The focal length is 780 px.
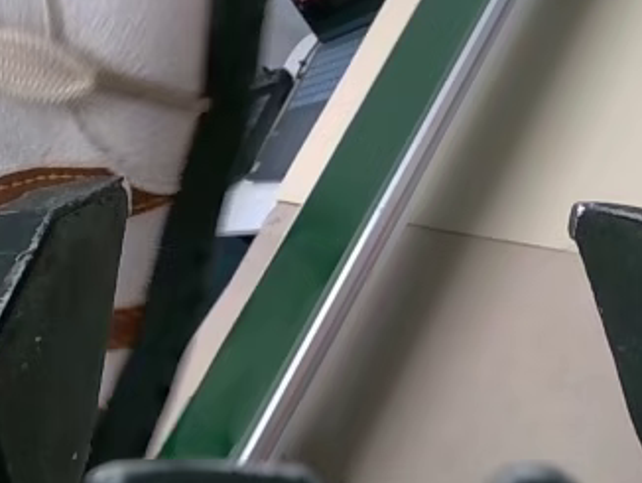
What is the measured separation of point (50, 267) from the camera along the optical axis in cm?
7.2

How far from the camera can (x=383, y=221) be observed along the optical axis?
0.437m

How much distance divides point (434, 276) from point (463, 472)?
13.3cm

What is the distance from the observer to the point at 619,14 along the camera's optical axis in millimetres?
468

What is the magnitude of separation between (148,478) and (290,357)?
0.380m

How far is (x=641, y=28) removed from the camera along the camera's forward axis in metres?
0.448

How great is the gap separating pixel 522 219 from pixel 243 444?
7.83 inches

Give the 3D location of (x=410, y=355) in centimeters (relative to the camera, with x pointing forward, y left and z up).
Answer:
(46.3, -5.2, -6.6)

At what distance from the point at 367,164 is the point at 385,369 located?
123mm

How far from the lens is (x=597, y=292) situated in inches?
4.06

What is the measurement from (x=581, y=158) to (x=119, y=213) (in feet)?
1.242

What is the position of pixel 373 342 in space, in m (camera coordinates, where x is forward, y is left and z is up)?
(0.497, -0.033, -0.062)

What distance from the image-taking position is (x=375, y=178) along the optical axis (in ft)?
1.502

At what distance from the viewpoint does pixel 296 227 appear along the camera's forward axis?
504 millimetres

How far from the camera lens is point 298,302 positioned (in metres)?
0.452

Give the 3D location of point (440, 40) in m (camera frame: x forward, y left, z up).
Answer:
(0.481, -0.075, 0.126)

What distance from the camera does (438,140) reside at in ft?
1.473

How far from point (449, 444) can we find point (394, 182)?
142mm
